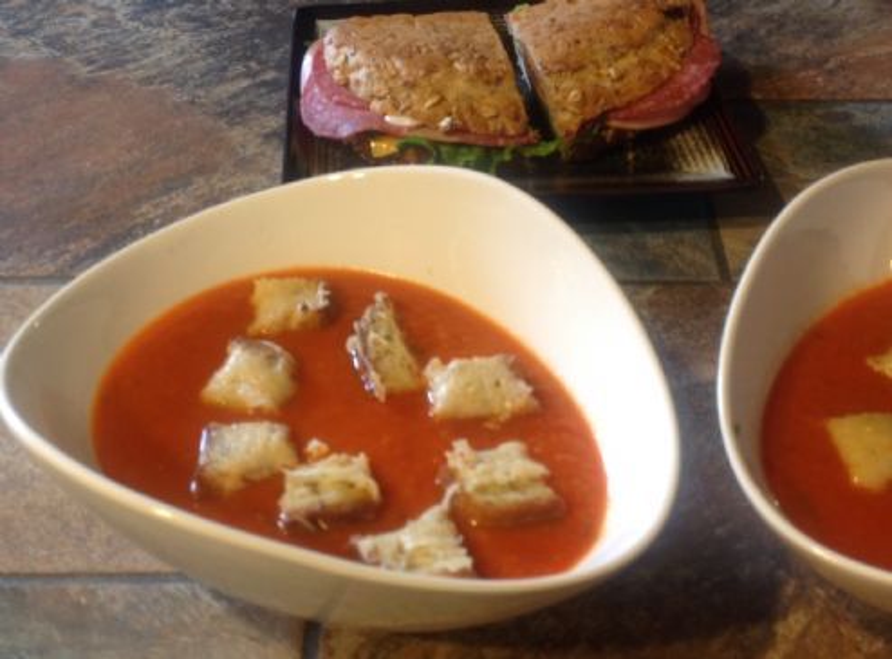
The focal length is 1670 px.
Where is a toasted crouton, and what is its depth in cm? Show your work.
Location: (419, 546)
Opposite edges: (354, 546), (463, 546)
Size in the image = 463 - 354 = 109 px
Real size: about 3.2 cm
Distance from the camera = focal length * real size / size in the image = 1670 * 3.2 / 109 = 49.0 cm
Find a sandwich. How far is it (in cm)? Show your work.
Location: (416, 89)
Opposite edges: (302, 71), (524, 105)
Size in the image = sqrt((524 - 302)^2 + (105 - 71)^2) = 225 px
Real size: about 9.6 cm
Distance from the camera = focal length * real size / size in the image = 1670 * 9.6 / 225 = 71.3 cm
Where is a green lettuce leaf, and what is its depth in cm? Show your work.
Location: (477, 152)
Opposite edges: (398, 147), (557, 152)
Size in the image = sqrt((557 - 398)^2 + (152 - 147)^2) = 159 px
Real size: about 6.6 cm
Distance from the camera = focal length * real size / size in the image = 1670 * 6.6 / 159 = 69.3 cm
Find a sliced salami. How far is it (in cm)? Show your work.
Location: (360, 118)
Opposite edges: (300, 92), (533, 141)
Size in the image = sqrt((533 - 300)^2 + (141 - 92)^2) = 238 px
Real size: about 10.1 cm
Distance from the camera = focal length * real size / size in the image = 1670 * 10.1 / 238 = 70.9 cm
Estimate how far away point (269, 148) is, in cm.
71.9
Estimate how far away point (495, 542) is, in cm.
50.9
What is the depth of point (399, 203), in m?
0.60
